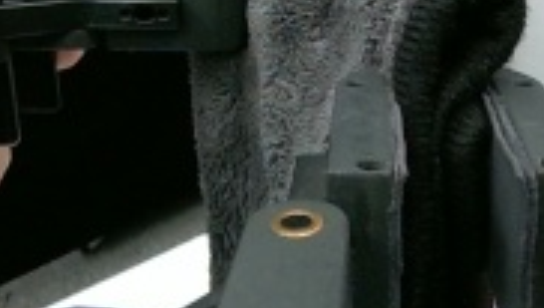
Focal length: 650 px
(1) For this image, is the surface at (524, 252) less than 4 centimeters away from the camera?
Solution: No.
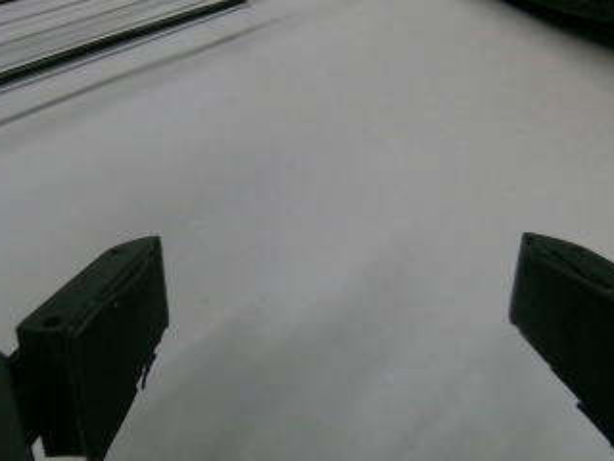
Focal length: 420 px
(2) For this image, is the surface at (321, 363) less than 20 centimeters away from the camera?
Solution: Yes.
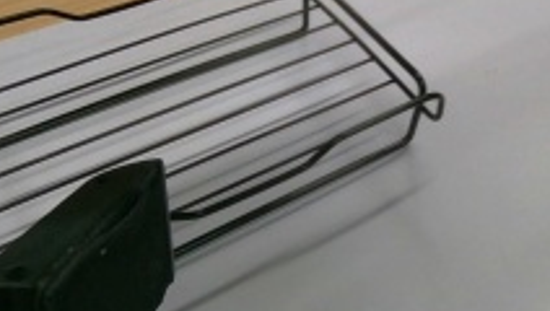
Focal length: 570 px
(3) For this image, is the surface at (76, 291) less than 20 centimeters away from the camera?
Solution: Yes.
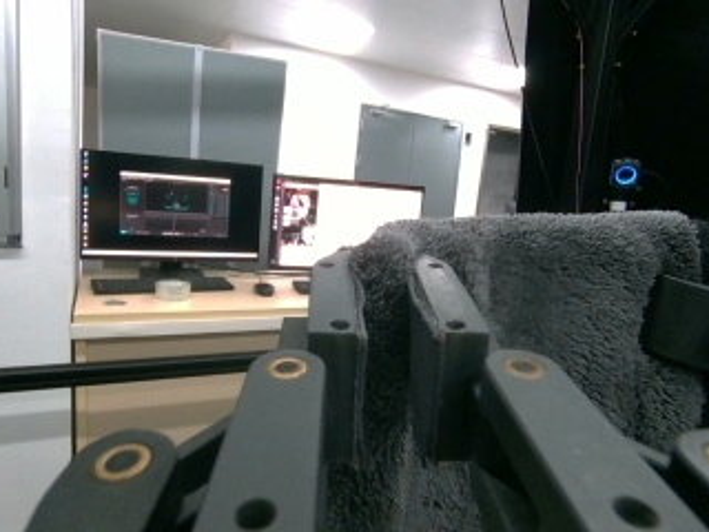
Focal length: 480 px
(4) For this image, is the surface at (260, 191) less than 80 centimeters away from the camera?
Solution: No.
